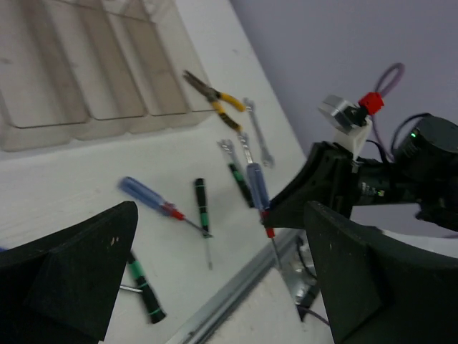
### Drag the blue-handled screwdriver near (129, 185) horizontally toward the nearest side edge of the frame. Which of its sides is at the back, left or right?
right

### Starting above the blue-handled screwdriver near (129, 185), does the gripper need to move left in the image to reach the blue handle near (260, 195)?
no

### From the camera's perspective, if the gripper moves sideways to knock the blue handle aside, is the gripper side closest to the blue handle its left or right?
right

